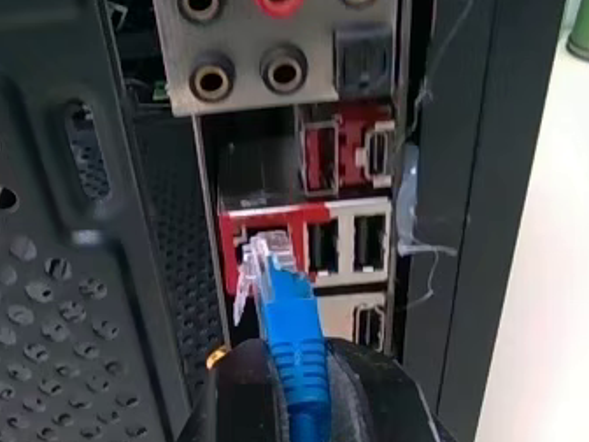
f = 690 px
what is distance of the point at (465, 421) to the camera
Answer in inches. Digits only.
6.6
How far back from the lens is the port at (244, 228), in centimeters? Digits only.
13.2
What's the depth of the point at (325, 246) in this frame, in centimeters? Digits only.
13.7
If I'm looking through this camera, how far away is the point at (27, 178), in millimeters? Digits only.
117
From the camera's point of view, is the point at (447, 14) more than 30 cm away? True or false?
False.
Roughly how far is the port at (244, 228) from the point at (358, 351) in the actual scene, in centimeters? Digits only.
5.1
